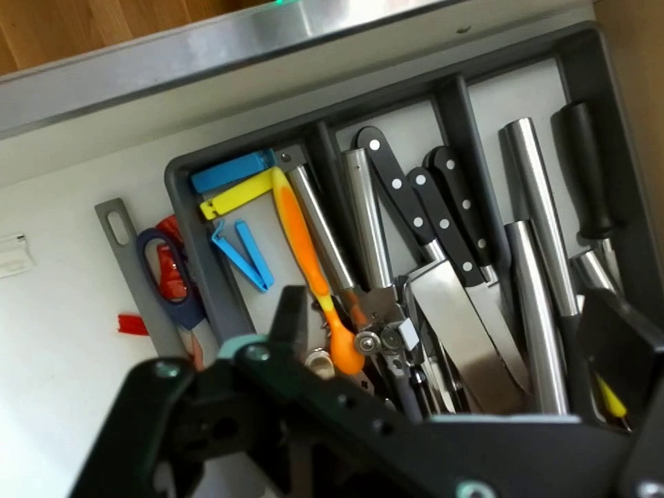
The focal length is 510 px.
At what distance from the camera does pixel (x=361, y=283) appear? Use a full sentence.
From the viewpoint of this photo, pixel (x=361, y=283) is 382 millimeters away.
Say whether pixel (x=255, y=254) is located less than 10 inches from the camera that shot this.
nope
